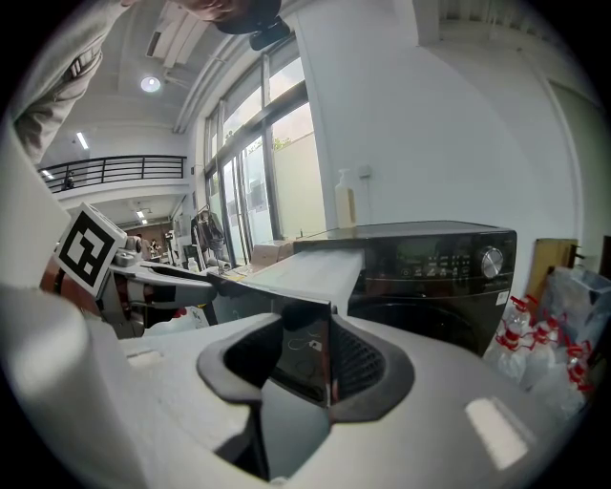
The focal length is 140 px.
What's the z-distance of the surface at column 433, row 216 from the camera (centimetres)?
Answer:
It's about 75.8 centimetres away.
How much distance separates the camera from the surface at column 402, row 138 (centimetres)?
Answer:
Looks like 75.3 centimetres.
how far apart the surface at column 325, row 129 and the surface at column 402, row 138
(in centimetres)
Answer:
Best guess: 64.1 centimetres.
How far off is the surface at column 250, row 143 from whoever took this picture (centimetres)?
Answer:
Its depth is about 204.8 centimetres.
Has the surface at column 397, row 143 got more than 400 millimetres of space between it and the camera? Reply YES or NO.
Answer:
YES
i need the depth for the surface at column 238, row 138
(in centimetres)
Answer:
Around 203.2 centimetres.
